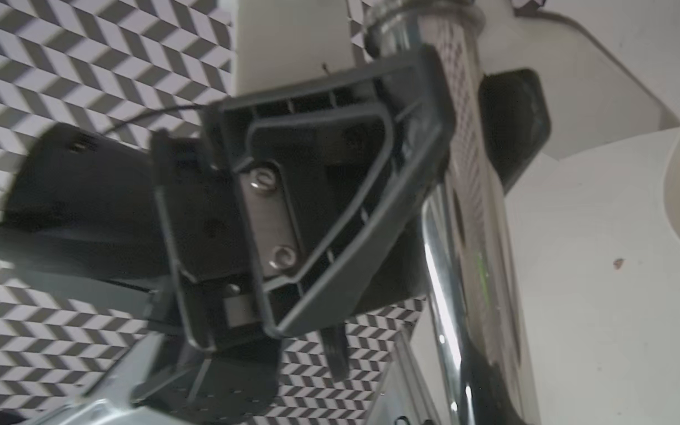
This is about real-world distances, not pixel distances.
how far between pixel [106, 405] and pixel [213, 25]
I'd say 40.3 cm.
Pixel [592, 316] is how far from the camera?
I'd say 28.5 cm.
By how much does the camera's distance to pixel [374, 383] exceed its distance to pixel [413, 390]?
Pixel [374, 383] is farther by 16.7 cm.
quick q: pixel [213, 25] farther from cam than pixel [255, 230]?
yes
